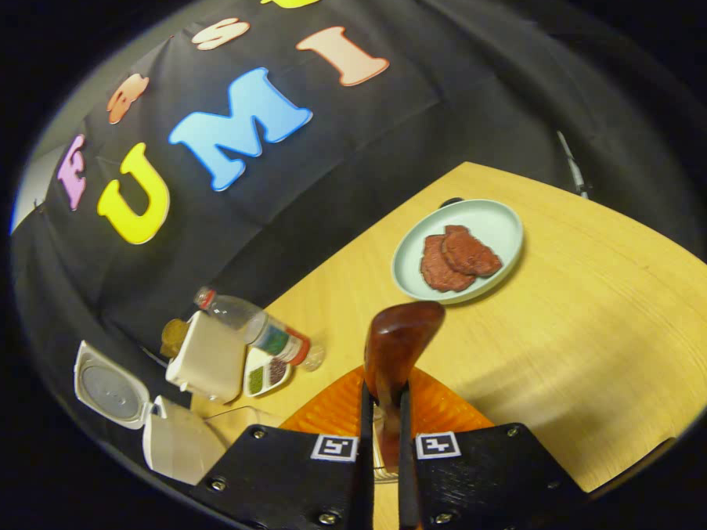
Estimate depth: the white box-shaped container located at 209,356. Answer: about 18.9 inches
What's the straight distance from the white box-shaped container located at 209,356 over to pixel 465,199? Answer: about 26.6 inches
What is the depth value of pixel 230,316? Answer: about 12.5 inches
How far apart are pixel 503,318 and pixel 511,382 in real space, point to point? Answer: about 3.2 inches
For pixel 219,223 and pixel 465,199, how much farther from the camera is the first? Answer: about 9.9 inches
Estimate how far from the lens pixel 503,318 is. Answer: about 8.9 inches
